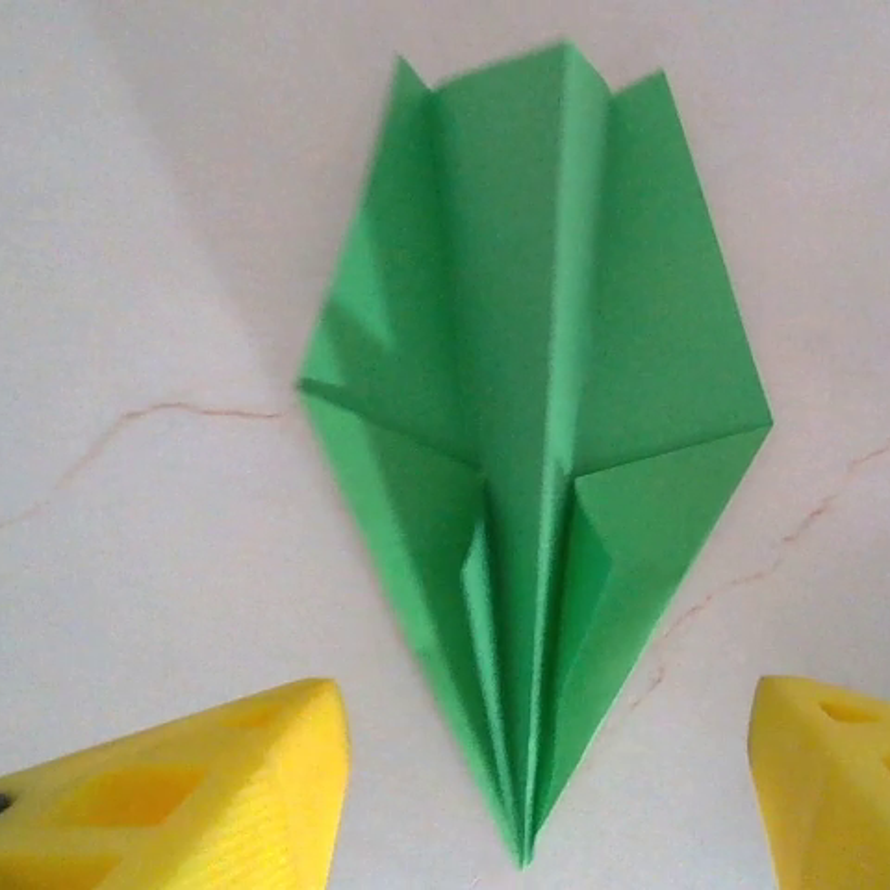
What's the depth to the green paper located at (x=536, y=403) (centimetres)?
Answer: 16.7 centimetres
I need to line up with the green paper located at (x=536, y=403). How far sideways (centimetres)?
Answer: left: 0.2 centimetres
